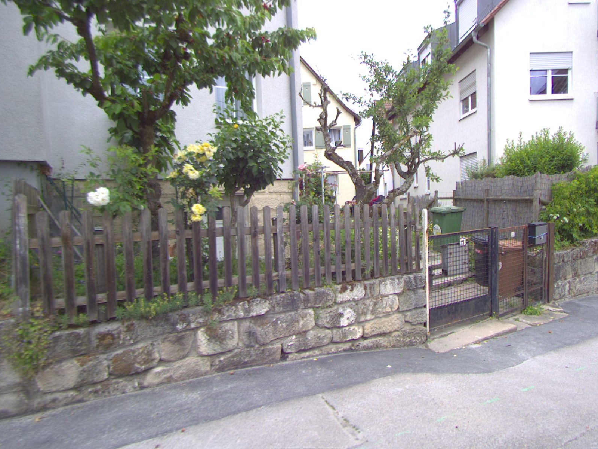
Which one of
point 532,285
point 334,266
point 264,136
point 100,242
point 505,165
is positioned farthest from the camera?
point 505,165

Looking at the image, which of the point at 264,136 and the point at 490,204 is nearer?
the point at 264,136

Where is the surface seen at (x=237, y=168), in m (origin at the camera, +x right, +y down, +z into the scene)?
(-0.80, -0.71, 4.89)

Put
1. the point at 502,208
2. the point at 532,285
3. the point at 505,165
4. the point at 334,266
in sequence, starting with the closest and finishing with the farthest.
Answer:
the point at 334,266 < the point at 532,285 < the point at 502,208 < the point at 505,165

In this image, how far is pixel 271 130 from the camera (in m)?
4.94

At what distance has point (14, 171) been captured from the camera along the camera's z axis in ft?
13.9

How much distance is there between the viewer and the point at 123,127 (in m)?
3.58

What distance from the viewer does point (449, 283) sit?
22.9ft

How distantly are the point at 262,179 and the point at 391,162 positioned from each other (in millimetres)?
1912

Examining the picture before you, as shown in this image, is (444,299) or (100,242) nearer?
(100,242)

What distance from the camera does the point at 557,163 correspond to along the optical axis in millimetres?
7414

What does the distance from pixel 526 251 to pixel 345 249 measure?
4.13 m

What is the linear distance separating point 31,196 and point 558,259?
7.96 metres

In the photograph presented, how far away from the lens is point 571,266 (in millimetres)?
6626

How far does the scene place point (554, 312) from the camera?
220 inches

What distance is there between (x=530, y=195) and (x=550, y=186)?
450 mm

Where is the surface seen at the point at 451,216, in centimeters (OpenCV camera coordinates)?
(358, -18, 851)

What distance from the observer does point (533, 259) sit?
602cm

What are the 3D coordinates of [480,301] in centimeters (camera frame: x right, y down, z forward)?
(255, 103, 507)

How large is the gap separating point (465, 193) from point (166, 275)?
8390 mm

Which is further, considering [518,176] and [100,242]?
[518,176]

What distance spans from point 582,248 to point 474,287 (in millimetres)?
2166

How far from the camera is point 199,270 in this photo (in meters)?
3.50
